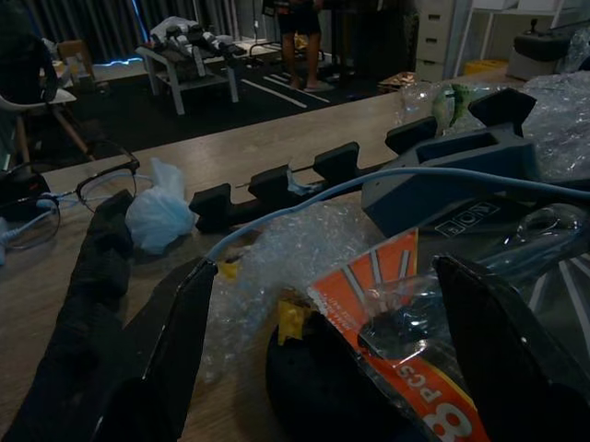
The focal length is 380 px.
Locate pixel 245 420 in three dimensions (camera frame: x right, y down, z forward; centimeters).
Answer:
(-2.5, 9.7, 17.6)

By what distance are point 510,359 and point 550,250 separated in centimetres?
12.0

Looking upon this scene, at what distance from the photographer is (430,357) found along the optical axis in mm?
133

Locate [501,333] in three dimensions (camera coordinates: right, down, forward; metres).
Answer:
(0.041, 0.024, 0.074)

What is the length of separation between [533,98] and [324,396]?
0.726ft

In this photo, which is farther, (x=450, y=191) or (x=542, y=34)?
(x=542, y=34)

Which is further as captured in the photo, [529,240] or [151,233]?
[151,233]

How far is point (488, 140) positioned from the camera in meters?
0.238

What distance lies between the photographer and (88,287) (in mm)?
230

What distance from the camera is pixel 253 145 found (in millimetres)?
507

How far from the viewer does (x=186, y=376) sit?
0.082 metres

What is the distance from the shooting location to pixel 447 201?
22.4 cm

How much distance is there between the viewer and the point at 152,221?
295 millimetres

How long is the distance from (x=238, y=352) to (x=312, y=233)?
85 millimetres

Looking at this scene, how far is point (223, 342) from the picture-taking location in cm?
20.7

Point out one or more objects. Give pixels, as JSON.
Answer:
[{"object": "packet", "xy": [407, 321]}]

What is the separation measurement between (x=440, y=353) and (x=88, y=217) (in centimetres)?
32.6

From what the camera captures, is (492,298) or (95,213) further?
(95,213)
